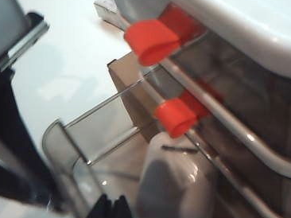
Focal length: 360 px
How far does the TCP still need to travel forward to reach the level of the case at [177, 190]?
Approx. 0.075 m.

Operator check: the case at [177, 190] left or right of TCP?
Right.

